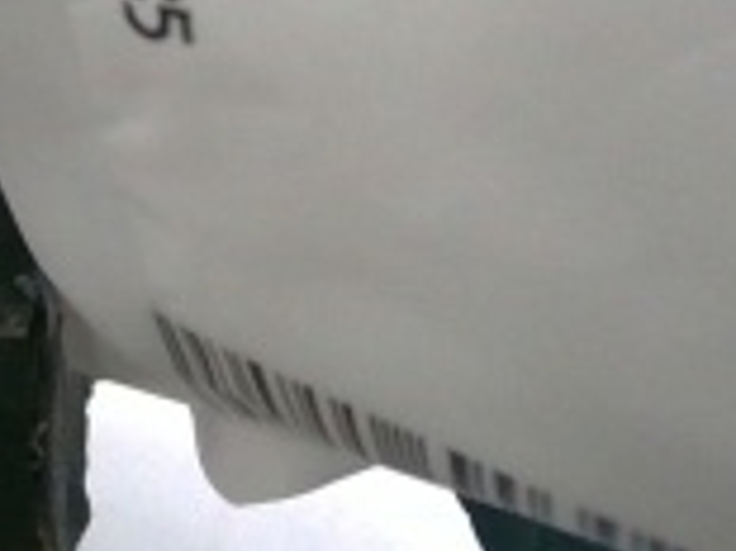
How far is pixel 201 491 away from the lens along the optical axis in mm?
251

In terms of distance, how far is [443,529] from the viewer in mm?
230

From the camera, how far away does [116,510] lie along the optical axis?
250 millimetres

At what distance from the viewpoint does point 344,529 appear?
23.5 centimetres

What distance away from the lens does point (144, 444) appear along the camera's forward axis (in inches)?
10.51
